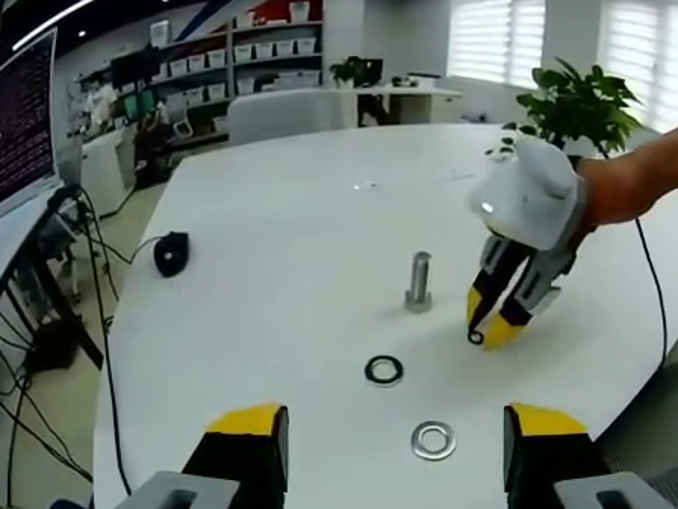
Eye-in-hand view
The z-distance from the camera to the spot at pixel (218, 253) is 0.48 meters.
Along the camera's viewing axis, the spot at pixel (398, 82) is 3.29 meters out.
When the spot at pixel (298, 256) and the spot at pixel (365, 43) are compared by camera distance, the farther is the spot at pixel (365, 43).
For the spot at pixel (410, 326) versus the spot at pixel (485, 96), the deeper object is the spot at pixel (485, 96).
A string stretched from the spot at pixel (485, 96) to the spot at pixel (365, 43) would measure 2.72 meters.
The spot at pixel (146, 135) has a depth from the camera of 3.16 meters.
